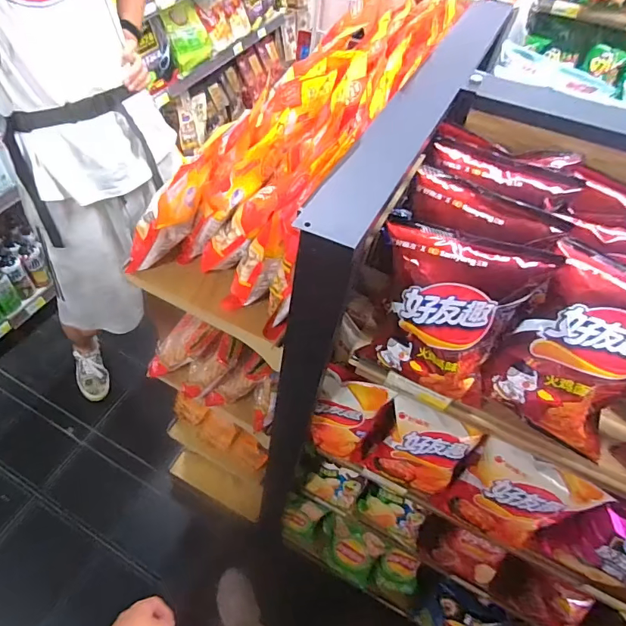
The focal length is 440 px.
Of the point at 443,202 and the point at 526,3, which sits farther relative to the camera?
the point at 526,3

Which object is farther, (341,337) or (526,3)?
(526,3)

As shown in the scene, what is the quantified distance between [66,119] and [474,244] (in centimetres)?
81.1

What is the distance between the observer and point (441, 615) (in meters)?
1.207

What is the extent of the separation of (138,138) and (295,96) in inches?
19.52

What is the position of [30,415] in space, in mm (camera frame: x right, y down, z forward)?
(-1110, 402, 1566)

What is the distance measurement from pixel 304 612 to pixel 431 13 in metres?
1.589

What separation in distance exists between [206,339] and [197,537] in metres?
0.963

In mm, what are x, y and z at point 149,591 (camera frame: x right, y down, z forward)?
(-532, 904, 1312)

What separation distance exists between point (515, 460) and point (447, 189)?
0.405 meters

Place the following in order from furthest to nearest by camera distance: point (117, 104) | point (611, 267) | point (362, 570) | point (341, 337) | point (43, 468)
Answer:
point (43, 468), point (362, 570), point (117, 104), point (341, 337), point (611, 267)

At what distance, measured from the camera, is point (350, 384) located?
0.706 m

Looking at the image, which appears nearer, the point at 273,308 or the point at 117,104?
the point at 273,308

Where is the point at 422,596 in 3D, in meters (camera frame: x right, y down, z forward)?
(0.311, 0.829, 1.281)

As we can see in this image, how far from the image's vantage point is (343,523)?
48.60 inches

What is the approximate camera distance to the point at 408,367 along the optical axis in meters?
0.555

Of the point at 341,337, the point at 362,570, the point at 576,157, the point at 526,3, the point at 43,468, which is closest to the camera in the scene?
the point at 576,157

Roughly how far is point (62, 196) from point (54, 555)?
1209 millimetres

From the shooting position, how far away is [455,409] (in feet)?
1.961

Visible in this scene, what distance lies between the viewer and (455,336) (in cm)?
50.6

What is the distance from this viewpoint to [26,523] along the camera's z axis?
1.353 metres

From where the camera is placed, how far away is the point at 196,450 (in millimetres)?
1160

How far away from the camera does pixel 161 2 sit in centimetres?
190.4
